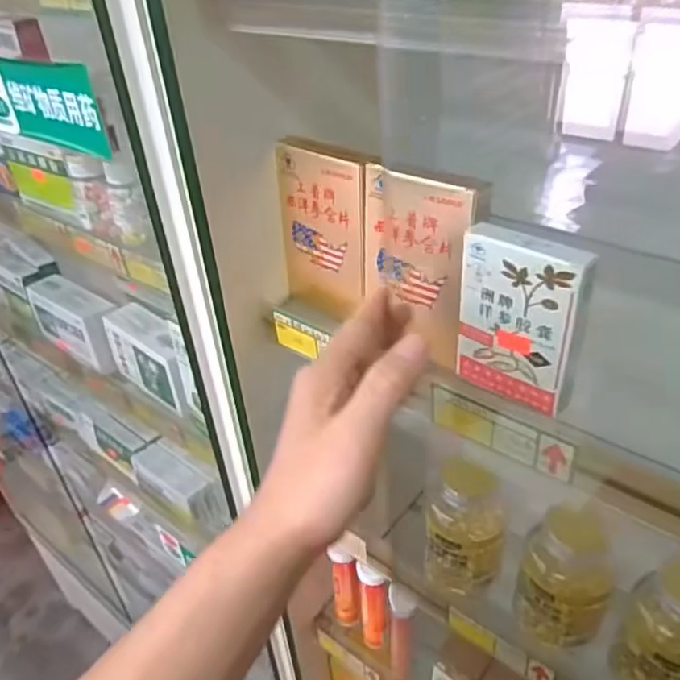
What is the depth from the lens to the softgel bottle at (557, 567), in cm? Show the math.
Edge pixels: (564, 505), (564, 647)
True span across the view ≈ 10.8 cm
Span in pixels = 647 - 505 = 142 px
Focal length ≈ 610 px
Distance from the camera = focal length × true span / span in pixels = 610 × 10.8 / 142 = 46.4 cm
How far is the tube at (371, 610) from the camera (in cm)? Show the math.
Edge pixels: (367, 564), (375, 649)
True span across the view ≈ 9.5 cm
Span in pixels = √((375 - 367)² + (649 - 564)²) = 85 px
Distance from the camera = focal length × true span / span in pixels = 610 × 9.5 / 85 = 68.2 cm
